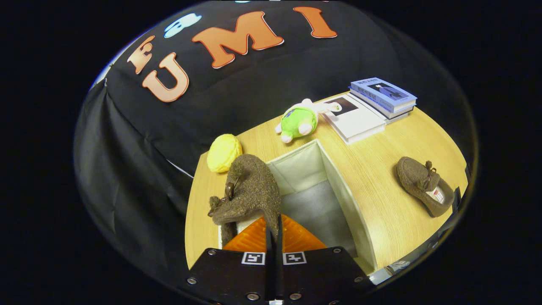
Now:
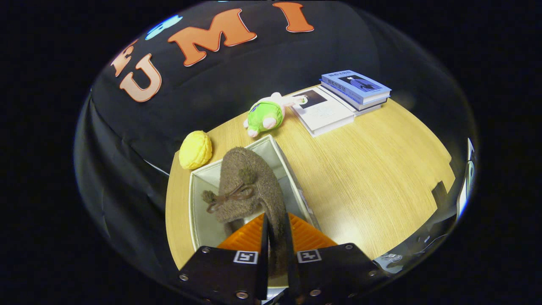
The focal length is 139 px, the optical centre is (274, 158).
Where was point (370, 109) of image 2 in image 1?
[399, 117]
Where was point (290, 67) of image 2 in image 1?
[318, 74]
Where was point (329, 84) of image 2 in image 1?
[358, 91]
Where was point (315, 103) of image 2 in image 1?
[347, 111]
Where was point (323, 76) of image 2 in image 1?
[352, 83]
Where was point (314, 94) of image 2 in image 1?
[345, 101]
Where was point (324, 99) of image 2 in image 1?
[355, 106]
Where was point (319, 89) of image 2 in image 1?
[349, 96]
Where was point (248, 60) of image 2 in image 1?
[278, 65]
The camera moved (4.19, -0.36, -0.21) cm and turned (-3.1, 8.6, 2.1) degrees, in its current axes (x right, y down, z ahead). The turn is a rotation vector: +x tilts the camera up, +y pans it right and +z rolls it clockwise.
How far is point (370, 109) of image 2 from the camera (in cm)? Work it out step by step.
In image 1: (399, 117)
Lens distortion: too large to triangulate
Depth ≈ 37.8 cm
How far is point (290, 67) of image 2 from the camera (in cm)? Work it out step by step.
In image 1: (318, 74)
Lens distortion: too large to triangulate
Depth ≈ 55.1 cm
